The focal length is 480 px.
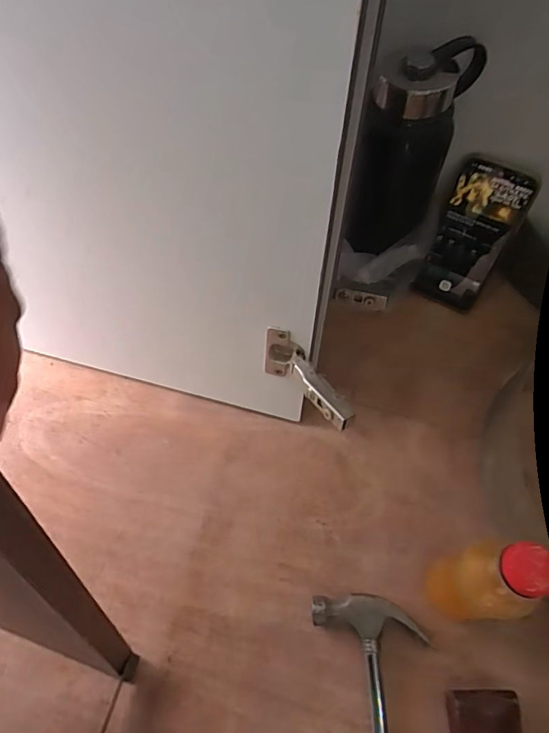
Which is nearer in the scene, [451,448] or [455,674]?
[455,674]

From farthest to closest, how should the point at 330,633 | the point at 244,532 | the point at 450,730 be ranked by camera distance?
the point at 244,532 > the point at 330,633 > the point at 450,730

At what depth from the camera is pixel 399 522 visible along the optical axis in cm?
46.8

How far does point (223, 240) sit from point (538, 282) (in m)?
0.38

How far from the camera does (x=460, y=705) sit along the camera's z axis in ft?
1.25

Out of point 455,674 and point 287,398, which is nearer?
point 455,674

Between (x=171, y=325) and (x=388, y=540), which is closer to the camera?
(x=388, y=540)

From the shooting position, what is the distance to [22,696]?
1.365 feet

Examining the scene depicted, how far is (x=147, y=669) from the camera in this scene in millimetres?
422

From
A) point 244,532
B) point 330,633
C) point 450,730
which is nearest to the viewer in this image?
point 450,730

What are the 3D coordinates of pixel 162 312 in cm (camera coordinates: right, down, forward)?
(-12.0, -5.9, 51.4)

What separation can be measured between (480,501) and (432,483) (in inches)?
1.79

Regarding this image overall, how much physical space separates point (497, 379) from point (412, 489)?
0.547 ft

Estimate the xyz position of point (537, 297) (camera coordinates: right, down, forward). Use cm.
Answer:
(31.3, -8.2, 57.9)

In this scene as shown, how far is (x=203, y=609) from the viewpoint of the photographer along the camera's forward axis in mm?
445

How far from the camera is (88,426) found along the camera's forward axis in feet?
1.72

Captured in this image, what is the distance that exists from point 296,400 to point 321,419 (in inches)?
1.34

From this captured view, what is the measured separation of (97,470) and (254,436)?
0.547 ft

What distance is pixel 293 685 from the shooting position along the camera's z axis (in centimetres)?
41.6

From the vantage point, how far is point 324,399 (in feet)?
1.31

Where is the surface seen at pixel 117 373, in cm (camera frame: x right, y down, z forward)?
(-18.0, 0.8, 54.6)

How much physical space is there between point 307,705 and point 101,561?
0.725 feet

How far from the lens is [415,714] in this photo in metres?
0.41
